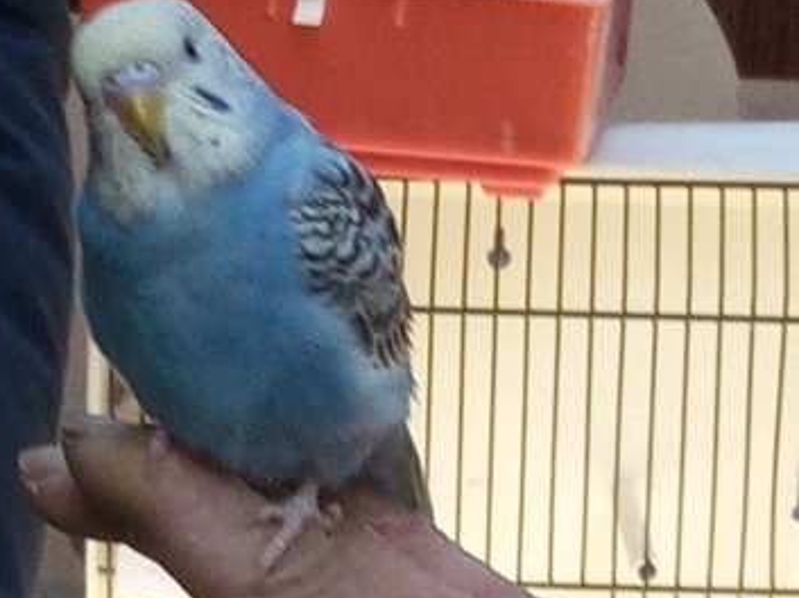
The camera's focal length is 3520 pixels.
Question: At what distance from the camera does the blue budgerigar at pixel (241, 268) appear?
Answer: Close to 77.7 cm.

Question: Estimate, in the real 3D scene, the distance from the surface at (435, 28) to the blue budgerigar at pixel (241, 268).
Answer: My estimate is 35.8 cm.

Question: Looking at this photo, what's the depth of the surface at (367, 116)?
Answer: About 113.4 cm from the camera.

Question: The surface at (465, 35) — depth?
Answer: It's roughly 111.6 cm from the lens.

Question: How far away from the viewer does the surface at (435, 28) sit?
Answer: 112.1 cm.

Question: Where along the depth axis is the surface at (422, 150), counting from the camera?
Answer: Maybe 113.4 cm.

Question: How far do you reckon the surface at (367, 116) is from the surface at (422, 150)?
Answer: Roughly 2.1 cm in a straight line.

